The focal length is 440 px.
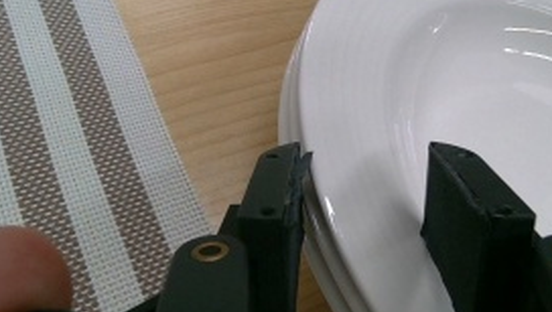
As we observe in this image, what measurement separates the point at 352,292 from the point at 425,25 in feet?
0.361

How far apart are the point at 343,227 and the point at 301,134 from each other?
23mm

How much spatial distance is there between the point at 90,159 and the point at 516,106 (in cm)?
16.5

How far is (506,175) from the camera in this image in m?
0.161

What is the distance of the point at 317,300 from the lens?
143 mm

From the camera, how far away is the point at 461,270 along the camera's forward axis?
0.074 m

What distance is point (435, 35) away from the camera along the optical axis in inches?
6.32

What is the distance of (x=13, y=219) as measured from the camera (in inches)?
5.37

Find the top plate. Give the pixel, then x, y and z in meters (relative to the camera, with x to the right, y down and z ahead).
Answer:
(526, 116), at (0.106, -0.017, 0.176)

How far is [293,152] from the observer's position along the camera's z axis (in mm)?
92

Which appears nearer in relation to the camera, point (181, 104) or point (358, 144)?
point (358, 144)

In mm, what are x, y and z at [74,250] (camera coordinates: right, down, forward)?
(-58, 27, 135)

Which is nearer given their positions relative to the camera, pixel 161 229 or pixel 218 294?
pixel 218 294

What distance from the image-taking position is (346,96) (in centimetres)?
10.8

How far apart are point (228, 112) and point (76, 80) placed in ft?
0.177

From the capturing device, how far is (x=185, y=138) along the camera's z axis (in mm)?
162

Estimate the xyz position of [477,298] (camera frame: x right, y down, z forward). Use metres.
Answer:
(0.033, 0.024, 0.069)
